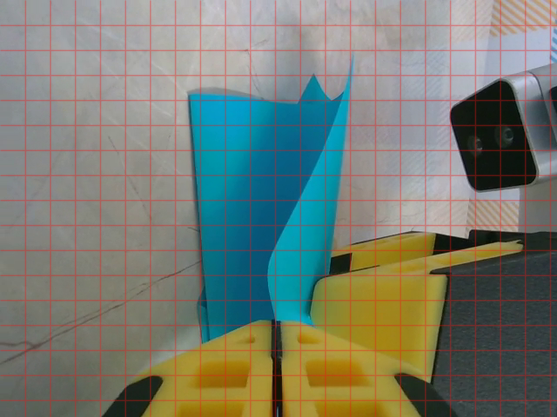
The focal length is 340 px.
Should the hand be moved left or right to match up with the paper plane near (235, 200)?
left
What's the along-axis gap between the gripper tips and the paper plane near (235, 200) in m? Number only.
0.023
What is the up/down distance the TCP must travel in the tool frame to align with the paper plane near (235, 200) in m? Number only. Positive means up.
0.031
